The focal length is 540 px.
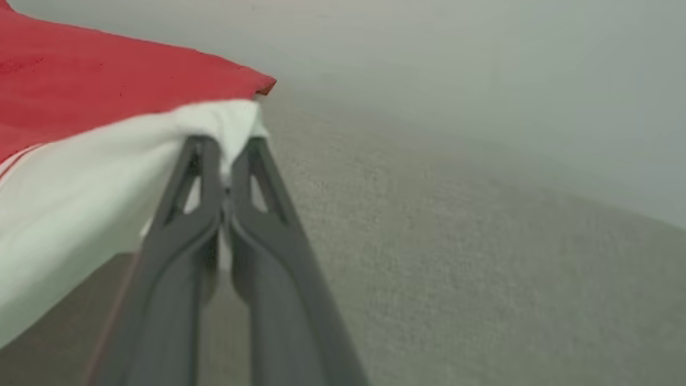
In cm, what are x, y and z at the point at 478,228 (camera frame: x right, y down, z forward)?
(7.7, 1.9, 34.8)

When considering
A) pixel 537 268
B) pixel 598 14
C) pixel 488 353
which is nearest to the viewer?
pixel 488 353

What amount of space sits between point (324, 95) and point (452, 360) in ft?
1.152

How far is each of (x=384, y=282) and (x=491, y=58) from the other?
301 millimetres

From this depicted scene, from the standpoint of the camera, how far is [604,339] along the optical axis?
315mm

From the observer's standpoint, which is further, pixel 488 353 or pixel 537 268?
pixel 537 268

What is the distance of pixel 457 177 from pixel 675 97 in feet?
0.844

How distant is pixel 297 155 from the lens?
0.348 metres

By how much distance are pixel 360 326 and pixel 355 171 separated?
0.112 meters

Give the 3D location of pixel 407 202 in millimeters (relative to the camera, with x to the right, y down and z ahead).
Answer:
(37, 5, 345)

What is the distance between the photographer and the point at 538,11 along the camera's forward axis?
1.571 ft

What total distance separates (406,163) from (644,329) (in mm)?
152

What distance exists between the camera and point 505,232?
1.153 feet

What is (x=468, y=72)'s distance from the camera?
1.731ft

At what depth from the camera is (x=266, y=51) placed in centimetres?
54.3

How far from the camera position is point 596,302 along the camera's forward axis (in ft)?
1.091

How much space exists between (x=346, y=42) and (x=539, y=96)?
0.182 m

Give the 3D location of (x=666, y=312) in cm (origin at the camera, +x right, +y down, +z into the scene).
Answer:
(17.3, 6.3, 34.5)

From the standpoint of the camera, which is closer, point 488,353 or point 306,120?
point 488,353

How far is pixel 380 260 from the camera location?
304 millimetres

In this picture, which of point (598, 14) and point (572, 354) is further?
point (598, 14)

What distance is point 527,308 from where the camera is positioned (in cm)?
31.2

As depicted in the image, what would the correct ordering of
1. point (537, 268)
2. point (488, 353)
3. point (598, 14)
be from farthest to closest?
point (598, 14) → point (537, 268) → point (488, 353)
